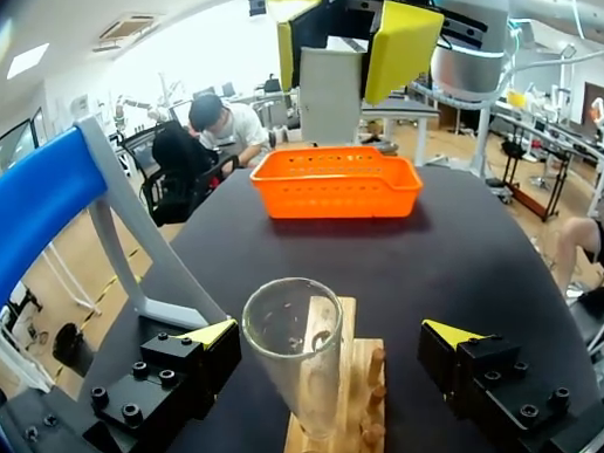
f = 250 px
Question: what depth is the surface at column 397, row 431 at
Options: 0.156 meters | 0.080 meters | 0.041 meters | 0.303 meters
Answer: 0.156 meters

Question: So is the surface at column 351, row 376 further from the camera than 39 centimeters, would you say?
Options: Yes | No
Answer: No

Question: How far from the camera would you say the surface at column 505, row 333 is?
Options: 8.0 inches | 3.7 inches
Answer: 8.0 inches

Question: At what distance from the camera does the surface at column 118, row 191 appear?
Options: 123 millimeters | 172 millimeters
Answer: 172 millimeters

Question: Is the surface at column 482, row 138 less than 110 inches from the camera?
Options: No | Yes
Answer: Yes

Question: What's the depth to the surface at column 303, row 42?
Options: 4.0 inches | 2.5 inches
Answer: 4.0 inches

